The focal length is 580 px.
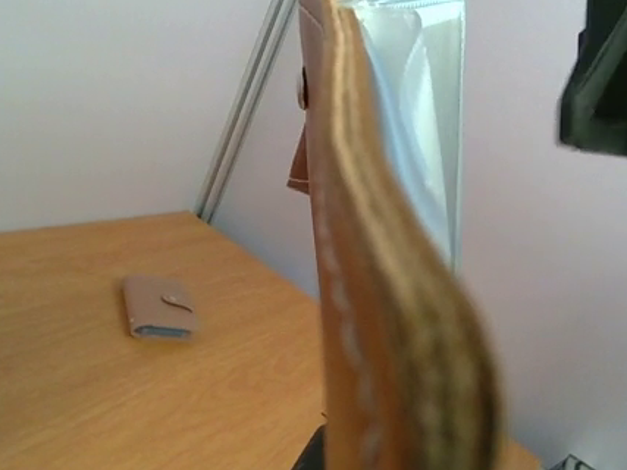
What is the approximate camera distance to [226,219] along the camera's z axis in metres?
1.06

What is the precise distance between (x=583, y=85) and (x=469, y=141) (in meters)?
0.67

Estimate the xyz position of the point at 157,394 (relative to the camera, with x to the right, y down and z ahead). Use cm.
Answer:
(-16.0, 16.5, 60.4)

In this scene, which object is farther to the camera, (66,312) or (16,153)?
(16,153)

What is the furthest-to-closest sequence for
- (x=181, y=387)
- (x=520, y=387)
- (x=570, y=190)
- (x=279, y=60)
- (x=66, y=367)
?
(x=279, y=60), (x=520, y=387), (x=570, y=190), (x=181, y=387), (x=66, y=367)

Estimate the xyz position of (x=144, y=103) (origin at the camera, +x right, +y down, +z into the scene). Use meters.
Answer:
(-0.237, -0.186, 0.842)

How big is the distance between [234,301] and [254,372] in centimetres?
15.1

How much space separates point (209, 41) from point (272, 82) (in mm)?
134

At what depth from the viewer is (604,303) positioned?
75.3 centimetres

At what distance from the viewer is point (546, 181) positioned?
771 mm

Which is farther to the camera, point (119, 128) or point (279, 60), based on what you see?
point (279, 60)

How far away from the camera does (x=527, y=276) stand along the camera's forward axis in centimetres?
79.9

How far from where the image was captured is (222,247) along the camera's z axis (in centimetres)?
96.8

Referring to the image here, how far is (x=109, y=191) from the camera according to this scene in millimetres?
875

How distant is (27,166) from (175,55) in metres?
0.25

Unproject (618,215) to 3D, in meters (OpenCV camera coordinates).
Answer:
(0.406, -0.027, 0.730)

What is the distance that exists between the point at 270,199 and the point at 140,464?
0.56 m

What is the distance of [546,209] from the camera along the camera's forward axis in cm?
77.5

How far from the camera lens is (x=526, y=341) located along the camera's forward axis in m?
0.81

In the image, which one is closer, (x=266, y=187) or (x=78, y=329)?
(x=78, y=329)

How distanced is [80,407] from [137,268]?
282mm

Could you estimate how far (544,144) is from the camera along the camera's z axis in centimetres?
76.7

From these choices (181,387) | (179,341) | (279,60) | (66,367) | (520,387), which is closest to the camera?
(66,367)
